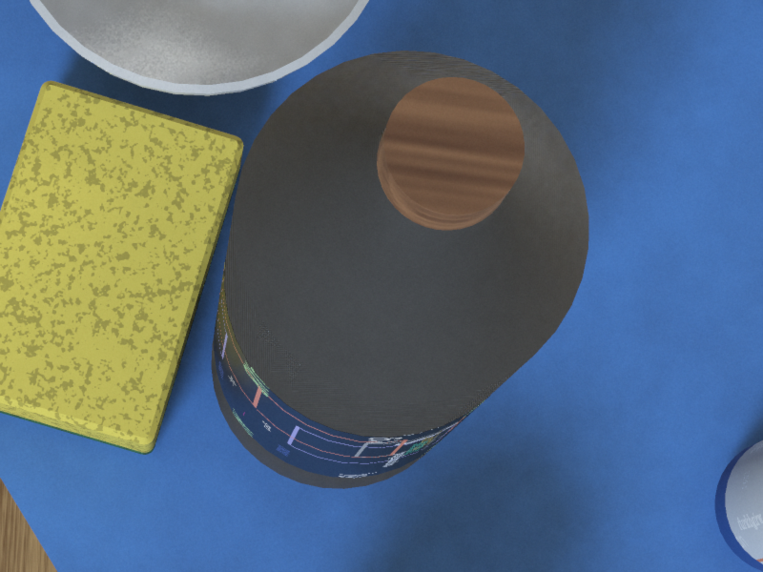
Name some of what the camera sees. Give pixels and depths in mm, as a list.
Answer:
- bottle (390,263): 503 mm

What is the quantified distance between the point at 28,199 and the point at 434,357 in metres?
0.254

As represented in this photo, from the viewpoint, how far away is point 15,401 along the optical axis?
0.730 metres

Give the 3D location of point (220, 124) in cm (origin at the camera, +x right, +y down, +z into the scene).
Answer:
(-5.7, -5.7, 78.8)

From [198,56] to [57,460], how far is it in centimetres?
14.9

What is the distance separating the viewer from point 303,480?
0.759 m

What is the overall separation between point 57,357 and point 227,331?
4.50 inches

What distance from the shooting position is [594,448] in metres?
0.780

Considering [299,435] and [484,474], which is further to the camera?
[484,474]

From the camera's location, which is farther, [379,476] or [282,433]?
[379,476]

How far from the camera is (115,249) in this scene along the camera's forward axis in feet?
2.433

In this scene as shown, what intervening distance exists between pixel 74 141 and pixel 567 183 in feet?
0.833

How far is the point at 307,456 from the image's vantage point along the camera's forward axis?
2.269 feet

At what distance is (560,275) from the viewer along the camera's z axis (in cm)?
53.8

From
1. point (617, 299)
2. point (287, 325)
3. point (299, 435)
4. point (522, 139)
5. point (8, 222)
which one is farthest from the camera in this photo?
point (617, 299)

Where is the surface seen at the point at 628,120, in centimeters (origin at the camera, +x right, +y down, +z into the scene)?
(8.9, -5.9, 80.3)

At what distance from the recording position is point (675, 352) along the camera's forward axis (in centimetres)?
78.9

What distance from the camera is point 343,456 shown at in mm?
669
